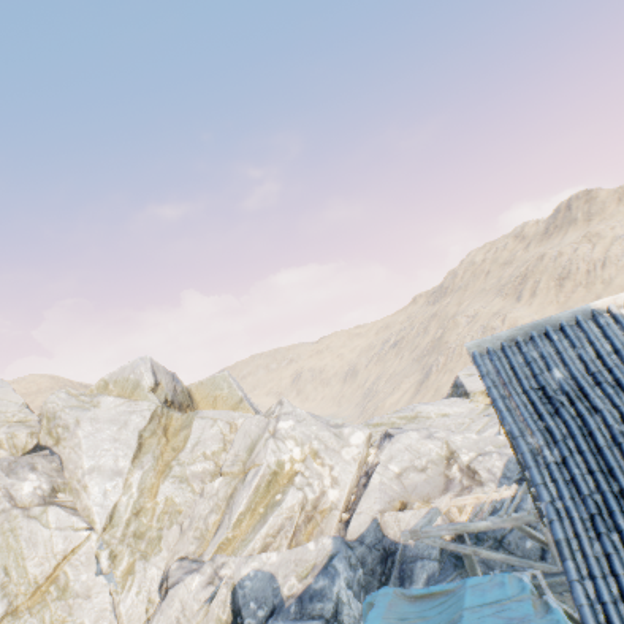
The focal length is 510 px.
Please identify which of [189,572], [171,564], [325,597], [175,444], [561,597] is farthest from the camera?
[175,444]

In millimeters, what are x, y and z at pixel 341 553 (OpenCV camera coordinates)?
(784, 7933, 17282)

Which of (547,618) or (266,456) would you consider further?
(266,456)

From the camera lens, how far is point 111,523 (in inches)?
872

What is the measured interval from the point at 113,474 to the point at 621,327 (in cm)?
2283

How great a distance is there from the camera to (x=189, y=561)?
20.3m

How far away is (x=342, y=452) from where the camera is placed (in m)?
22.0

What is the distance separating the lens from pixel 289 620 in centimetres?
1574

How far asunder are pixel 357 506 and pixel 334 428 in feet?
13.7

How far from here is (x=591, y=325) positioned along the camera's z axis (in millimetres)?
6960

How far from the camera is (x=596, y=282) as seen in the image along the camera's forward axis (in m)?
86.4

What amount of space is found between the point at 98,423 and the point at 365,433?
45.2 ft

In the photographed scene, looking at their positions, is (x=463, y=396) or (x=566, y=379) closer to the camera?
(x=566, y=379)

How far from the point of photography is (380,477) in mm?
20872

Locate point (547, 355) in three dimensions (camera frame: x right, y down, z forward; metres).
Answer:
(2.85, 0.54, 6.88)

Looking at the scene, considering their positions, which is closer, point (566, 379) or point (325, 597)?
point (566, 379)

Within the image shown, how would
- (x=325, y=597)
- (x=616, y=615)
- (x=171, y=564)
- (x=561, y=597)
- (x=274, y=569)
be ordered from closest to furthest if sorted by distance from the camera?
(x=616, y=615)
(x=561, y=597)
(x=325, y=597)
(x=274, y=569)
(x=171, y=564)

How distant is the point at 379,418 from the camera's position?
1277 inches

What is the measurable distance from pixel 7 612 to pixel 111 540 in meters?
4.68

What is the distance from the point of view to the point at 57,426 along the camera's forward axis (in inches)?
1030

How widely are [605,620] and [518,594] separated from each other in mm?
2877

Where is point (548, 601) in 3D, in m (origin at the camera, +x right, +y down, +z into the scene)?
(2.92, 3.68, 7.13)

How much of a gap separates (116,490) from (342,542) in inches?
447
